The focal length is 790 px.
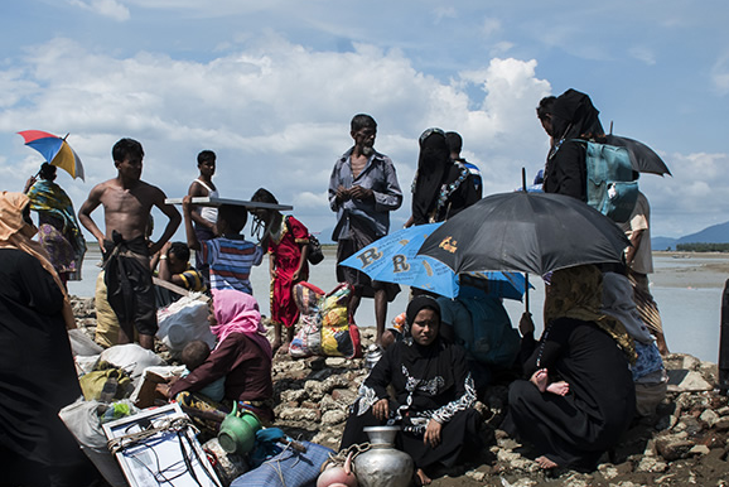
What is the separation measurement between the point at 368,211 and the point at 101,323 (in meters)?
2.54

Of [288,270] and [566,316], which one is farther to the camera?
[288,270]

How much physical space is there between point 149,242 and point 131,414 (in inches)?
110

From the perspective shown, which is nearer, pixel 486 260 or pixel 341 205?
pixel 486 260

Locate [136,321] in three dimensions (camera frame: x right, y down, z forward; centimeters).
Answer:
(-190, 65, 646)

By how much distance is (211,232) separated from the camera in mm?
7354

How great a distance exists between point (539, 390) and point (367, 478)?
1.18 meters

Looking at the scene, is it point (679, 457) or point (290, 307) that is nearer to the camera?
point (679, 457)

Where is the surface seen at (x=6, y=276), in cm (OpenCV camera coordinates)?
(-207, 19, 443)

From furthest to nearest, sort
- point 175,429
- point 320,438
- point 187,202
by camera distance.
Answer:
point 187,202 → point 320,438 → point 175,429

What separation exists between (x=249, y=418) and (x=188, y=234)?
2767 millimetres

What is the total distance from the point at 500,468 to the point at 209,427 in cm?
183

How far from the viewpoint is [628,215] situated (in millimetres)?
5701

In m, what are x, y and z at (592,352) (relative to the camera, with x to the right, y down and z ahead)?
(1.34, 0.65, 4.73)

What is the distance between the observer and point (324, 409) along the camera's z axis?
6115 millimetres

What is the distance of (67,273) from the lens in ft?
23.3

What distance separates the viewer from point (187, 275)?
7553 millimetres

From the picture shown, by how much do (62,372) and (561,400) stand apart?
3.00 meters

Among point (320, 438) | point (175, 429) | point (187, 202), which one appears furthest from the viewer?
point (187, 202)

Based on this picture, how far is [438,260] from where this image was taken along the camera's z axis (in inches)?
209

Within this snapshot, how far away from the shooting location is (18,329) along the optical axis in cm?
448

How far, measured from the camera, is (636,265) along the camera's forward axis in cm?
637

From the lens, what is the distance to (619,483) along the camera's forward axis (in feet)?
14.9
